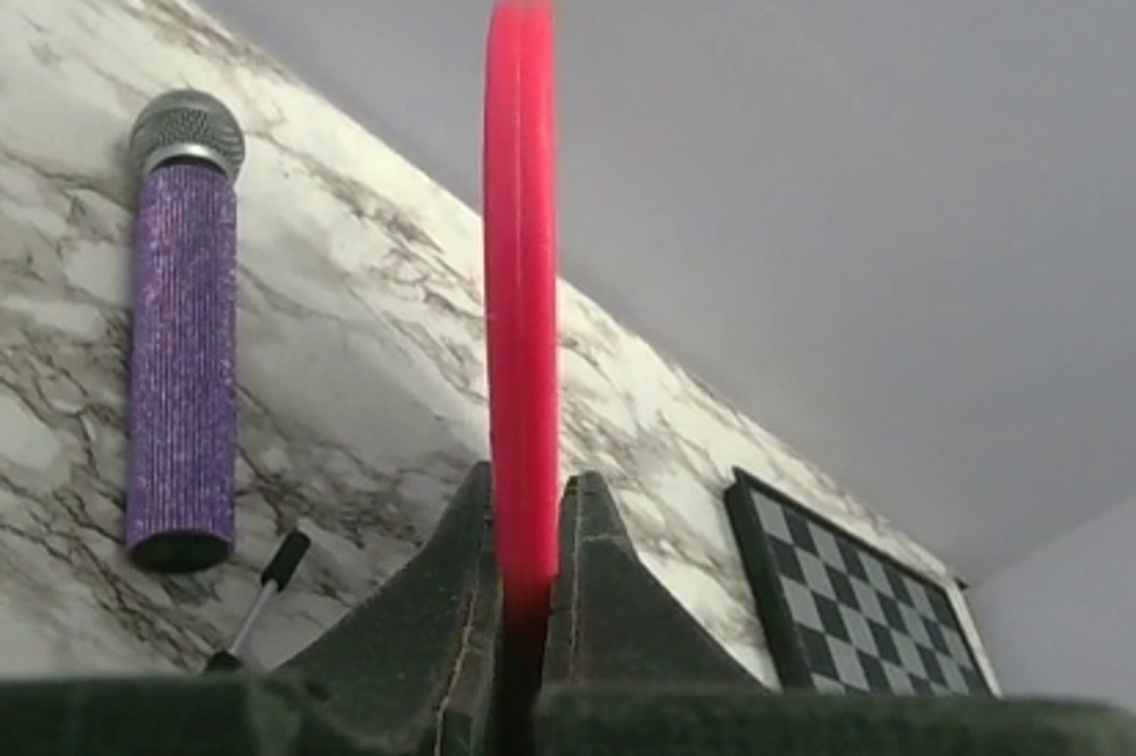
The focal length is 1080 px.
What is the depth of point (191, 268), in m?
0.442
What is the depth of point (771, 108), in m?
0.729
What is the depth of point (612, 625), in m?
0.090
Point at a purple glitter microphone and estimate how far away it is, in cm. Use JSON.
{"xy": [188, 149], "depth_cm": 47.7}
